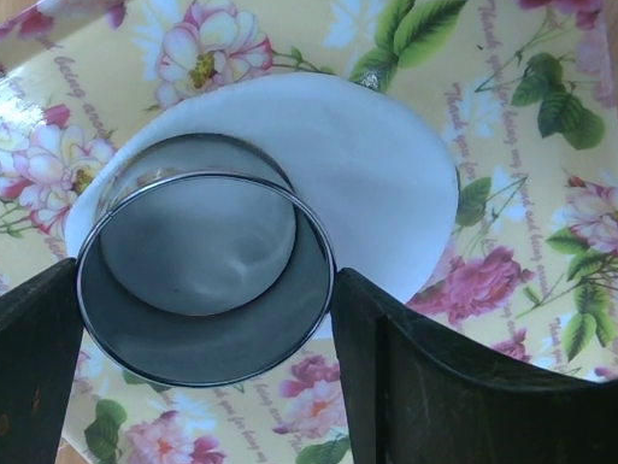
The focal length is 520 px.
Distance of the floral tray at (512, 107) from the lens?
18.0 cm
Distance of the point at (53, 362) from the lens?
10.7 cm
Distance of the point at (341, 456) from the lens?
23.7 cm
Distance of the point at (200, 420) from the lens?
20.7 cm
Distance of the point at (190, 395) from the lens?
20.0 cm
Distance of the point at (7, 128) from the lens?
13.8 cm
